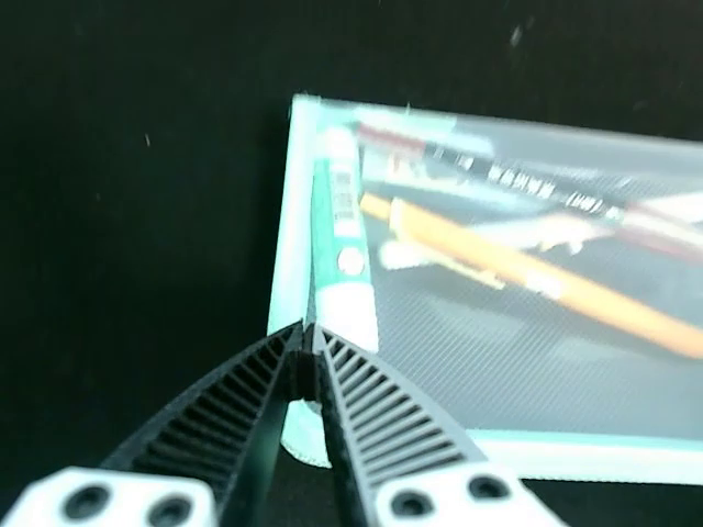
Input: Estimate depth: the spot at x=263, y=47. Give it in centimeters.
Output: 20.9 cm
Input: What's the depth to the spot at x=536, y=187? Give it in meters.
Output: 0.194 m
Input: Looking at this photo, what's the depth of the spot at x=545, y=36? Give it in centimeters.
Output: 22.6 cm
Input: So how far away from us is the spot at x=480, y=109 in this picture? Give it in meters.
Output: 0.213 m
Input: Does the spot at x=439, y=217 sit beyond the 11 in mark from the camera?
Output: no
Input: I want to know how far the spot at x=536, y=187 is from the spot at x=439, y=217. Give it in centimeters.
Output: 4.1 cm
